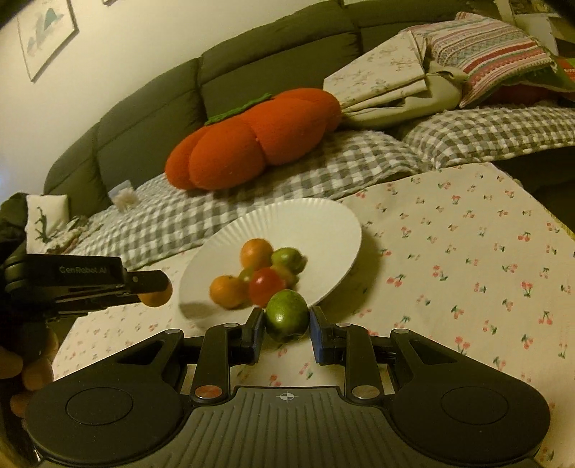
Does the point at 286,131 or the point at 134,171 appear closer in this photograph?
the point at 286,131

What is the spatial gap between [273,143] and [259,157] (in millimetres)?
30

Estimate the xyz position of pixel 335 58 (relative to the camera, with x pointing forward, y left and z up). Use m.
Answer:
(0.674, -0.146, 0.593)

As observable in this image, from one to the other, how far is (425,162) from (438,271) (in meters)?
0.219

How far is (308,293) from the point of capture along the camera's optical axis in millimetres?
239

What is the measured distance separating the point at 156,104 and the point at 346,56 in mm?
711

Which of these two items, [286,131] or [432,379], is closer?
[432,379]

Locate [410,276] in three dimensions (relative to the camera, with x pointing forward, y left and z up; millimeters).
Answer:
(232, -113, -26)

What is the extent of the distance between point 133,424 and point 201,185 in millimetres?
408

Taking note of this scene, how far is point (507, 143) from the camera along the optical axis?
0.309 metres

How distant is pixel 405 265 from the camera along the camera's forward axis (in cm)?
24.6

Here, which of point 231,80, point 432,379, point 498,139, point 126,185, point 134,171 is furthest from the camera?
point 134,171

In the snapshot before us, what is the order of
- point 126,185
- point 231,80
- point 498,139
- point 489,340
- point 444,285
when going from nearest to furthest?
point 489,340 < point 444,285 < point 498,139 < point 126,185 < point 231,80

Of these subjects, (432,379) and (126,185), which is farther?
(126,185)

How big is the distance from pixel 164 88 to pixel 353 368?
112.0cm

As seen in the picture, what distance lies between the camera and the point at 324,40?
2.167 ft

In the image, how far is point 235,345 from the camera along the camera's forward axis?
92 millimetres

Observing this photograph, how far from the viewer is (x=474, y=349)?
5.94 inches

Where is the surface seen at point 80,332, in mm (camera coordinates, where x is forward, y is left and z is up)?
(364, 383, -152)

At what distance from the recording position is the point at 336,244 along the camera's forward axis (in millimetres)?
273

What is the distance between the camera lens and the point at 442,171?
0.315 m

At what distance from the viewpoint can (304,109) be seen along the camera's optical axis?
14.83 inches

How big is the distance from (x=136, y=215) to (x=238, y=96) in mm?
547
